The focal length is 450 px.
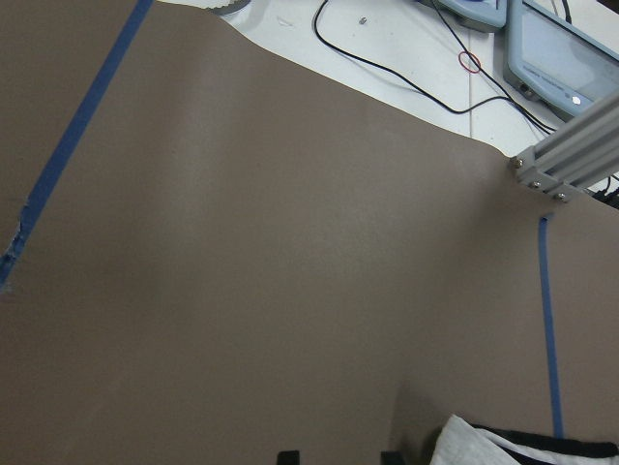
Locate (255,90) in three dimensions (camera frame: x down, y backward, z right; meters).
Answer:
(-0.117, -0.364, -0.044)

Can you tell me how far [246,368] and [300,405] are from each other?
41 millimetres

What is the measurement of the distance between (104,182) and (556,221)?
1.340ft

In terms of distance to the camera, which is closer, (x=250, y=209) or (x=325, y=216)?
(x=250, y=209)

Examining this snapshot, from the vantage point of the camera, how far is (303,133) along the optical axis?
1.199 feet

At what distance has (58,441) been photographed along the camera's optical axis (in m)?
0.224

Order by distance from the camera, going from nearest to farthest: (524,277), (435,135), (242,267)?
(242,267), (524,277), (435,135)

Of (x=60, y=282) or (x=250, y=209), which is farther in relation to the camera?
(x=250, y=209)

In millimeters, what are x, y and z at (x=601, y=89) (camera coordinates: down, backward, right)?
(-245, -755, 491)

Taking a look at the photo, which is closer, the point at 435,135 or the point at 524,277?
the point at 524,277

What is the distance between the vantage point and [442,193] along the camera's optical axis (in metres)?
0.400

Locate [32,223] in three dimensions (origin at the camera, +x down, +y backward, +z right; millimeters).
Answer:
(-7, -260, -161)

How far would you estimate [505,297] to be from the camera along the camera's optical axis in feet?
1.245

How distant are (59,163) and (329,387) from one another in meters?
0.220

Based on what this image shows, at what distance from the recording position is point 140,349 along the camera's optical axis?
10.07 inches

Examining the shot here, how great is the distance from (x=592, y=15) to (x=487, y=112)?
1.663 feet

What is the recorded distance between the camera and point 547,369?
0.364 metres

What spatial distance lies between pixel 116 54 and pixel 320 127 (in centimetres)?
16.3

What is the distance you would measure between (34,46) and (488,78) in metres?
0.615

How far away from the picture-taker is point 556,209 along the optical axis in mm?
453

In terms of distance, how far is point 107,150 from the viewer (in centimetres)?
29.5

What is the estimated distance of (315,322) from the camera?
30.3 cm

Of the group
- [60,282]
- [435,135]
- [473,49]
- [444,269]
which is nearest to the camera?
[60,282]
